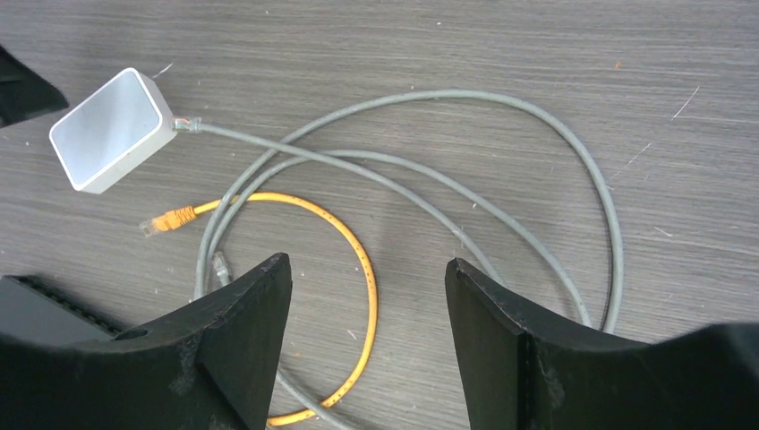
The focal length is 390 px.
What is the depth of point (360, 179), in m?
0.31
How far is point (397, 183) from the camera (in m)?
0.31
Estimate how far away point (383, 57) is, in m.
0.32
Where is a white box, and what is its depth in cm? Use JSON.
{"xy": [115, 130], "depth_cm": 33.4}
